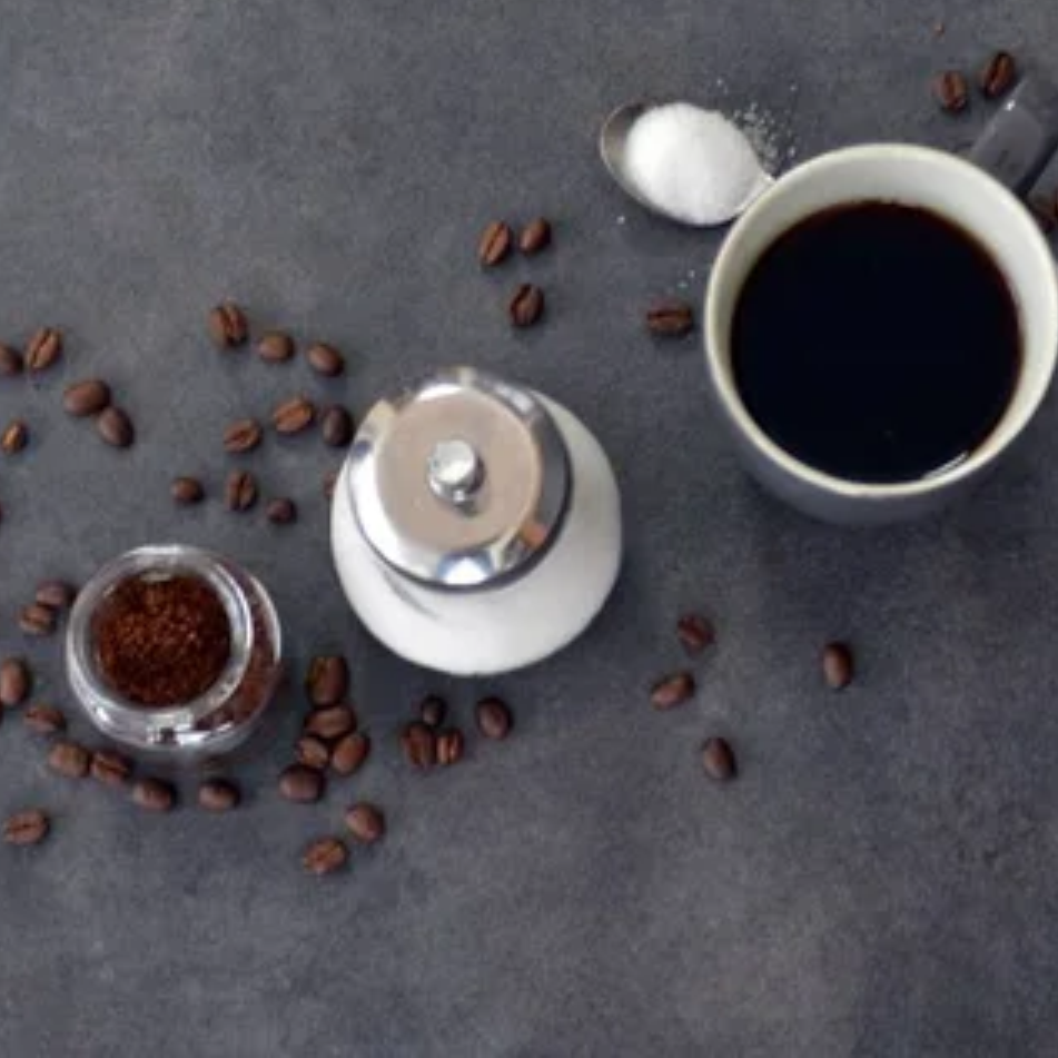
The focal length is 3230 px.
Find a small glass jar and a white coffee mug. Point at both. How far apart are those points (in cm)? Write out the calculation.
Small glass jar: pixel (208, 705), depth ≈ 88.3 cm
White coffee mug: pixel (956, 208), depth ≈ 84.1 cm
Offset across the image ≈ 24.1 cm
Depth offset = 88.3 − 84.1 = 4.2 cm
Total distance = √(offset across the image² + depth offset²) = √(24.1² + 4.2²) = 24.5 cm
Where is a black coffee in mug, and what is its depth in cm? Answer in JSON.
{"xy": [876, 342], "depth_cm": 86.3}
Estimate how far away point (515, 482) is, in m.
0.844
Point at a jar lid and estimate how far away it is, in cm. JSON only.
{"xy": [458, 478], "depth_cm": 82.9}
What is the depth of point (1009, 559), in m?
0.926
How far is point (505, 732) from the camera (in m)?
0.922
